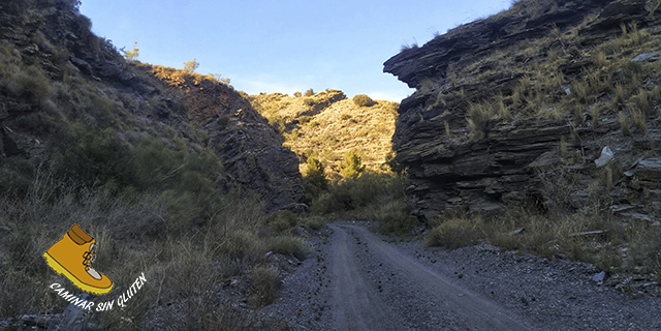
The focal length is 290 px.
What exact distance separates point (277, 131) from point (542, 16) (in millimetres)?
24573

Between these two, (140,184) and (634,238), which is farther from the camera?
(140,184)

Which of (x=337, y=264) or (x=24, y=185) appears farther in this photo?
(x=337, y=264)

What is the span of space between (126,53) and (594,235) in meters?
39.3

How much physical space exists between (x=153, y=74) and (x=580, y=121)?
115 feet

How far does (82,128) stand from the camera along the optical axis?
10.2 meters

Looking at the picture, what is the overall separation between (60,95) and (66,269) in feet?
45.4

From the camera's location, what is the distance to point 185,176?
38.3 feet

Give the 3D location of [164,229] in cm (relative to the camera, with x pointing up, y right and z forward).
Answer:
(-163, -425, 746)

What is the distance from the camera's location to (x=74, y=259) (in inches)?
81.3

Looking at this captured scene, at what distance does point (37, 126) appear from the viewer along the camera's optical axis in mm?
8922

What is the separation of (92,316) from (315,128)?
61.0 meters

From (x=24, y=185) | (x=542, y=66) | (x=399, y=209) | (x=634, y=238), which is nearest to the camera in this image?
(x=634, y=238)

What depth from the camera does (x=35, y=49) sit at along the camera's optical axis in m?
12.9

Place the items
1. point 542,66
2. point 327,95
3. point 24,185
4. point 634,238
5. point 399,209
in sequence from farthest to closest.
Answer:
1. point 327,95
2. point 399,209
3. point 542,66
4. point 24,185
5. point 634,238

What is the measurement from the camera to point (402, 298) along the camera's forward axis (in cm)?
519

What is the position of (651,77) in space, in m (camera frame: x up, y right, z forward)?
(2.62, 9.51, 8.62)

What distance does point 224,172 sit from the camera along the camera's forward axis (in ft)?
68.5

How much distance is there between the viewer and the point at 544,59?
1365cm

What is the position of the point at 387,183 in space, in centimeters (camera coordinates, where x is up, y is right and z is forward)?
(-176, 559, 2834)

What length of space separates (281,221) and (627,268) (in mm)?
13597

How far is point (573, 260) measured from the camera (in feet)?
17.8

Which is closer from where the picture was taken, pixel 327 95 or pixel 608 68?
pixel 608 68
